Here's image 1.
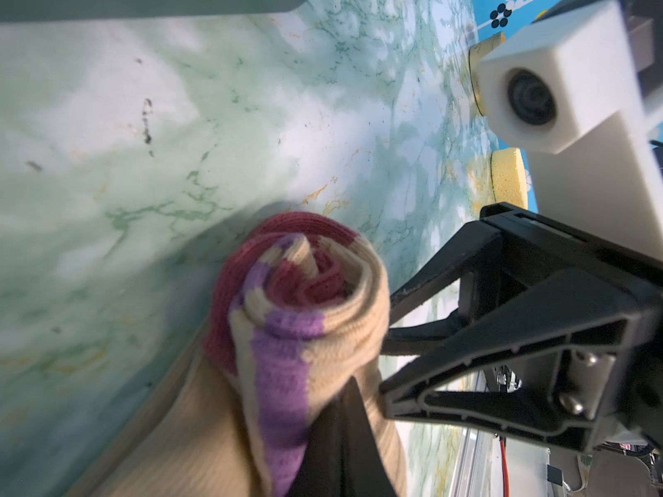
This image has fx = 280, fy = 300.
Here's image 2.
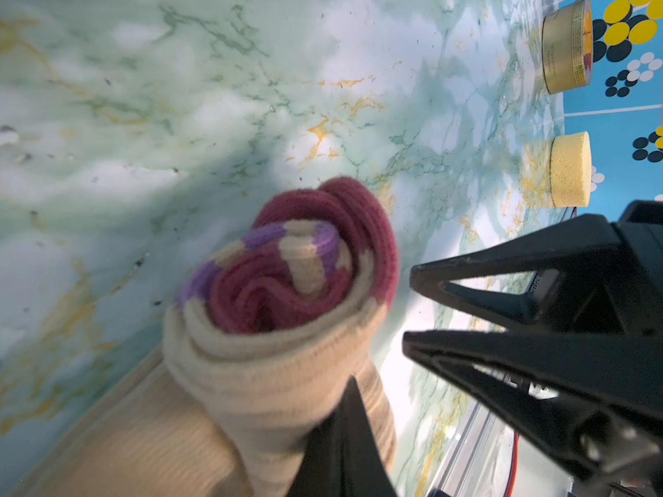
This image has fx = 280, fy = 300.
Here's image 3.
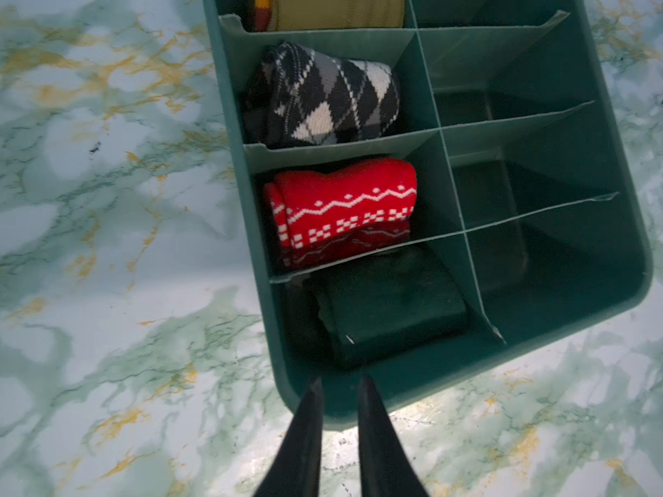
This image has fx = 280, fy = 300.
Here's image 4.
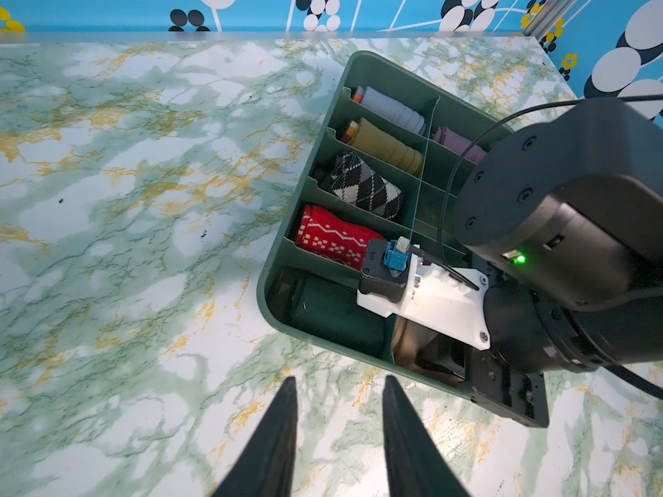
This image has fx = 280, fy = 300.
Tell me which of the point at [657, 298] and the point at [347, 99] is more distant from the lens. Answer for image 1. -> The point at [347, 99] is more distant.
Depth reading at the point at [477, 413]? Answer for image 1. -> Around 103 millimetres.
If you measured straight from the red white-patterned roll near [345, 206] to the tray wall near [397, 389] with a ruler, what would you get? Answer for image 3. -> approx 89 millimetres
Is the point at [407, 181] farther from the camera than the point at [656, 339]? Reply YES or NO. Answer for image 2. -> YES
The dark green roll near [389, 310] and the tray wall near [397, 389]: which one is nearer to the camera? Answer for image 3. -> The tray wall, I think.
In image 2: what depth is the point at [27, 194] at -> Somewhere near 62 millimetres.
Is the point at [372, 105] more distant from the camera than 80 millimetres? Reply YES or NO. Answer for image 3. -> YES
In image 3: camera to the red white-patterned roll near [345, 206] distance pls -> Somewhere near 152 millimetres.
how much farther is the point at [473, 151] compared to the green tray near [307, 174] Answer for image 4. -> by 99 millimetres
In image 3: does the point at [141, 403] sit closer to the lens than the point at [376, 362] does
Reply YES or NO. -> NO
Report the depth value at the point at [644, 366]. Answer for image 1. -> Close to 91 millimetres.
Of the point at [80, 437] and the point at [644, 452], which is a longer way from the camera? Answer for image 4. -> That would be the point at [644, 452].
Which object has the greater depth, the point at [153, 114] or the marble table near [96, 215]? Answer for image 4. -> It's the point at [153, 114].
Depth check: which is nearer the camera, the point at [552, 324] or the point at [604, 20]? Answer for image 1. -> Closer: the point at [604, 20]
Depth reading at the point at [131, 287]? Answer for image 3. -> Close to 183 millimetres.
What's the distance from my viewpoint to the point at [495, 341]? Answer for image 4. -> About 183 millimetres.
